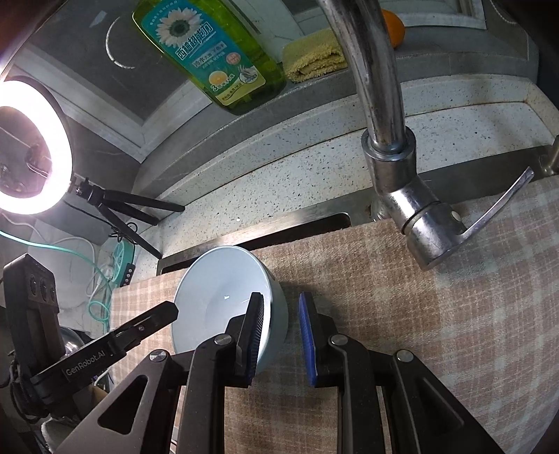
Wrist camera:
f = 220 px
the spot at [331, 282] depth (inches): 7
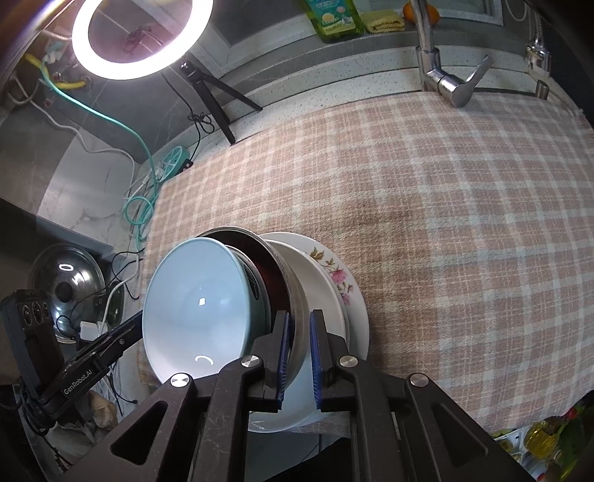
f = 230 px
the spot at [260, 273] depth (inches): 5
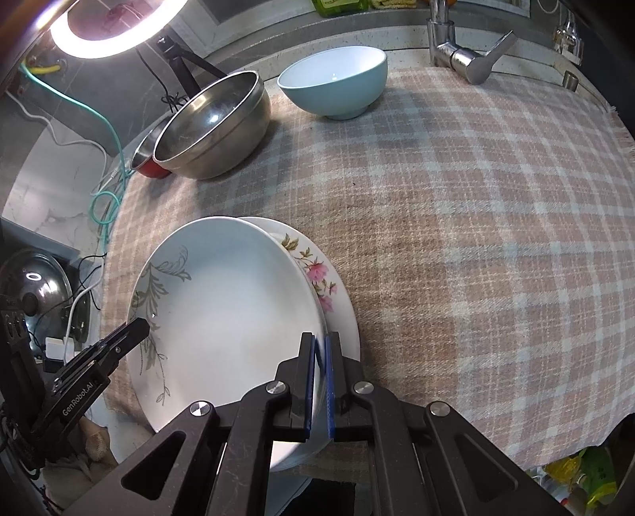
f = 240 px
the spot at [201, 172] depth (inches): 8
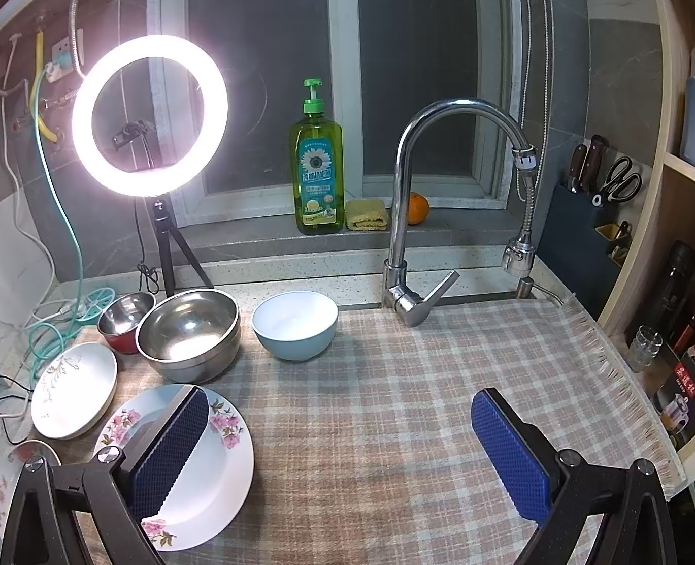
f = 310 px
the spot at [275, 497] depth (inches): 10
